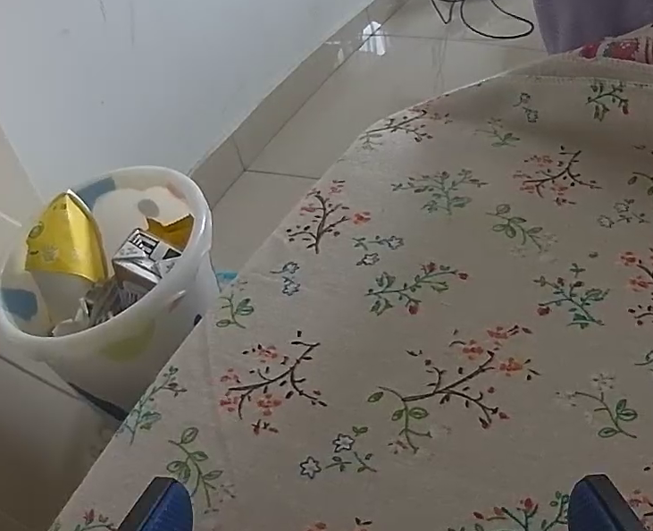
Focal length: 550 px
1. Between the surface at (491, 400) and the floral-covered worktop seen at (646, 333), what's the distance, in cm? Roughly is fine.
Roughly 9 cm
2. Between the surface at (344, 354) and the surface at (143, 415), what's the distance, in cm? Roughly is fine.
Roughly 11 cm
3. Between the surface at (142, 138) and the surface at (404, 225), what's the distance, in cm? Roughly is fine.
Roughly 55 cm
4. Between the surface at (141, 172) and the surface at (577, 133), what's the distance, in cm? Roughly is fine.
Roughly 34 cm
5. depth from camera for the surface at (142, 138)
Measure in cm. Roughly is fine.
Roughly 75 cm
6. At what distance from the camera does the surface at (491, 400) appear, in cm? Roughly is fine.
Roughly 24 cm
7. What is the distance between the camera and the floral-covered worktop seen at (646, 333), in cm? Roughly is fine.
Roughly 24 cm
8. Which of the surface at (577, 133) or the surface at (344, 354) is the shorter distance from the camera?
The surface at (344, 354)
